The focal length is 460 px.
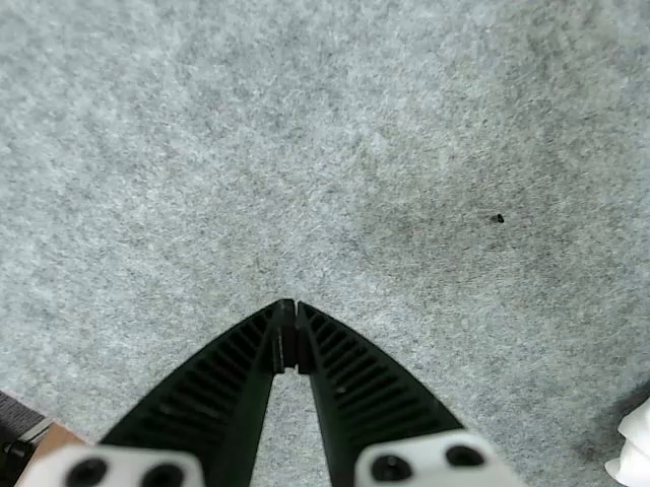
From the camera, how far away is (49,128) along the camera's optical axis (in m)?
0.149

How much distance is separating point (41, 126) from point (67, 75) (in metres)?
0.020

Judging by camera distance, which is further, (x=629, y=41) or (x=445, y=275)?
(x=445, y=275)

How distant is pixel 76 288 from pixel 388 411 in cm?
14.0

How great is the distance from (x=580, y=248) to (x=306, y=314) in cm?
11.5

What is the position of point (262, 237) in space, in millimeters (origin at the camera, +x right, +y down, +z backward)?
(-19, 0, -170)

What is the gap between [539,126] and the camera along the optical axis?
0.152m

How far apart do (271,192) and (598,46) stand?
4.40 inches

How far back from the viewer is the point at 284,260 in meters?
0.174

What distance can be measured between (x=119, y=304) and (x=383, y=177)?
0.114m

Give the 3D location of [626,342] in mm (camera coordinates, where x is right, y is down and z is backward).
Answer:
(134, 44, -198)

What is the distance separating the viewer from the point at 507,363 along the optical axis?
20.2cm

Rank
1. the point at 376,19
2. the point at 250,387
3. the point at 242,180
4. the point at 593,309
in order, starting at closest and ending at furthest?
the point at 250,387 < the point at 376,19 < the point at 242,180 < the point at 593,309

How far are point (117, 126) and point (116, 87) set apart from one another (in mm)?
12

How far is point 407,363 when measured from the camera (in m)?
0.201

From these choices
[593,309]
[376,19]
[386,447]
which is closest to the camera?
[386,447]

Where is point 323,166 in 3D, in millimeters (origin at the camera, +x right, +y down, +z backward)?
(4, -25, -157)

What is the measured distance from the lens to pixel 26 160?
15.4cm

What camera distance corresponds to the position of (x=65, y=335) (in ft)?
0.623

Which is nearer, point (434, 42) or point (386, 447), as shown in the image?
point (386, 447)

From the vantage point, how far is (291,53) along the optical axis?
0.458 feet

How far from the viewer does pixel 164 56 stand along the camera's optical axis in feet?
0.458
